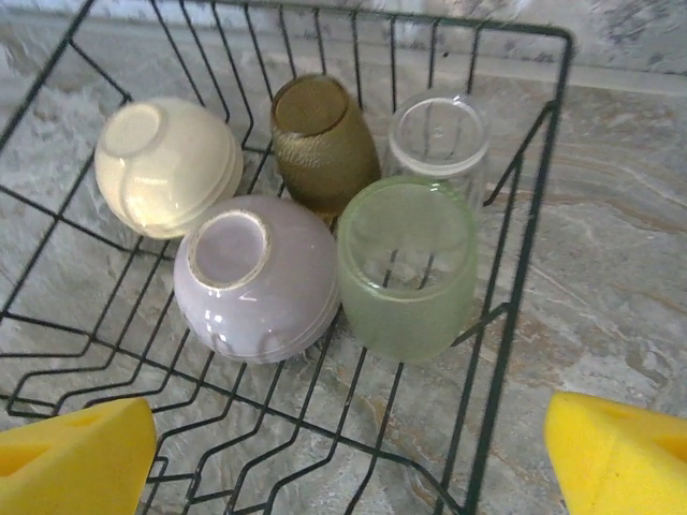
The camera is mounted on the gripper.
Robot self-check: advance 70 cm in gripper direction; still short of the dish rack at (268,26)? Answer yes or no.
No.
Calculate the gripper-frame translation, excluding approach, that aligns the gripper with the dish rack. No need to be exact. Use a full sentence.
Lining up the fingers on the dish rack means moving them 8 cm to the left and 11 cm up.
